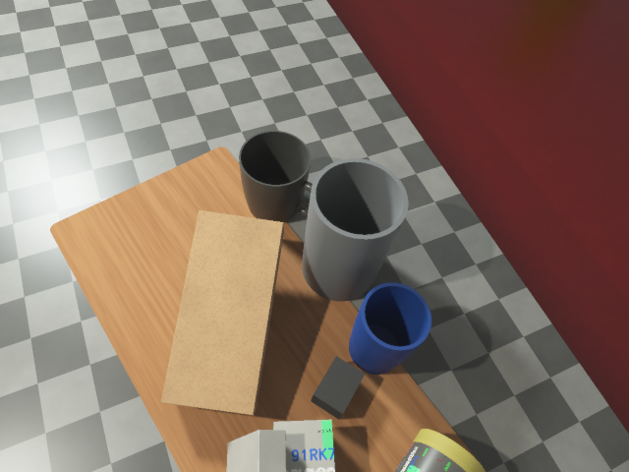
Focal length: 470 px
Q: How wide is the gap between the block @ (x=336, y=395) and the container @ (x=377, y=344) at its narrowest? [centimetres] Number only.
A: 1.0
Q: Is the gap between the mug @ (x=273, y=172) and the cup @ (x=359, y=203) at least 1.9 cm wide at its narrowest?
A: No.
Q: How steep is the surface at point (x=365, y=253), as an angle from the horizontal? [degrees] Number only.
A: 90
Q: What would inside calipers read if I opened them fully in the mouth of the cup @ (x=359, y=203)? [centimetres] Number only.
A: 8.5
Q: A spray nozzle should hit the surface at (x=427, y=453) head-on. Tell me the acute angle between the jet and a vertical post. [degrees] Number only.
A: 43
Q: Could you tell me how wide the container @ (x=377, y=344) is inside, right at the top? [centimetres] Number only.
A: 6.0
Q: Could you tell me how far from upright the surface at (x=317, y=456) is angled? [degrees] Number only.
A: 90
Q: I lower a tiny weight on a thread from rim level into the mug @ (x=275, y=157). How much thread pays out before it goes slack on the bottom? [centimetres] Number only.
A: 8.2
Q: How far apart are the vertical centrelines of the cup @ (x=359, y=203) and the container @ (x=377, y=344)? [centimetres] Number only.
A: 10.7
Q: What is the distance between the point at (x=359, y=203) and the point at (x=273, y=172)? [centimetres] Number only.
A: 14.5
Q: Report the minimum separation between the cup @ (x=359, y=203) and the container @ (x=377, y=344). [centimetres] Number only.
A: 2.7
